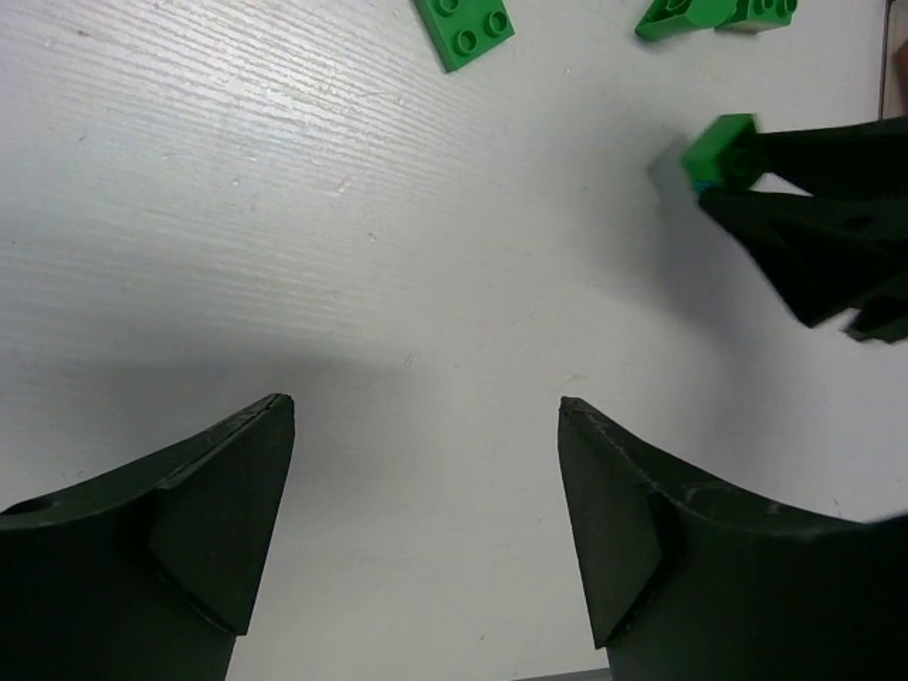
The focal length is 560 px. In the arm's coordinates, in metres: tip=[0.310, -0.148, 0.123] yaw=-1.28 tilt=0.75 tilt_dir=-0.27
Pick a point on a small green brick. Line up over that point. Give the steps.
Small green brick: pixel (727, 156)
Going straight down, the gripper lands at: (323, 326)
Error right in the picture ≈ 0.177 m
Error up in the picture ≈ 0.072 m
Picture right, in the arm's axes = (cos(yaw), sin(yaw)) = (cos(-1.28), sin(-1.28)) = (0.287, -0.958)
Picture up, in the arm's axes = (-sin(yaw), cos(yaw)) = (0.958, 0.287)
Move = error right · picture right + error up · picture up = 0.177 · (0.287, -0.958) + 0.072 · (0.958, 0.287) = (0.120, -0.149) m
New position = tip + move = (0.310, -0.148) + (0.120, -0.149) = (0.430, -0.297) m
Distance to move = √(0.120² + (-0.149)²) = 0.191 m
Already lined up (within 0.02 m)? 0.191 ≥ 0.02, so no
